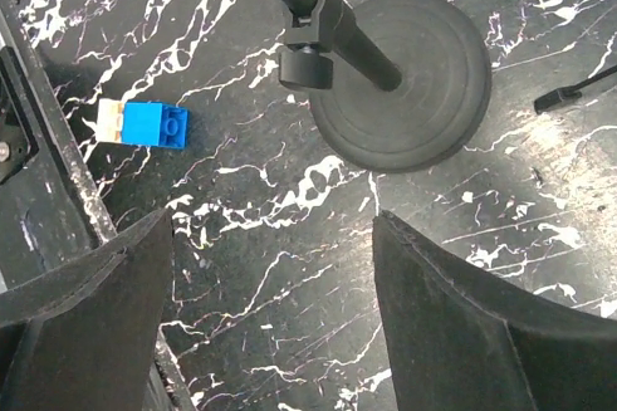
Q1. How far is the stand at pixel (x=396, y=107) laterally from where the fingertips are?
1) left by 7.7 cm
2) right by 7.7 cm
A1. 2

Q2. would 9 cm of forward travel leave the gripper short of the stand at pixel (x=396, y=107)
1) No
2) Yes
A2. 2

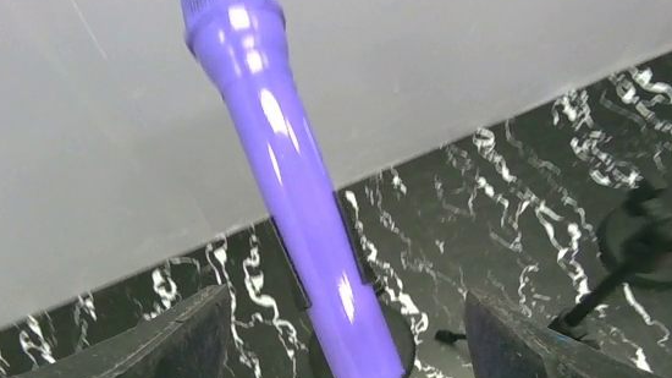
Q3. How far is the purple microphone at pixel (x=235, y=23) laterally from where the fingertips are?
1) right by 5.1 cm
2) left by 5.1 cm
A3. 2

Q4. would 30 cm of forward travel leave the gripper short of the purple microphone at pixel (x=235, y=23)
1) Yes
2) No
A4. 2

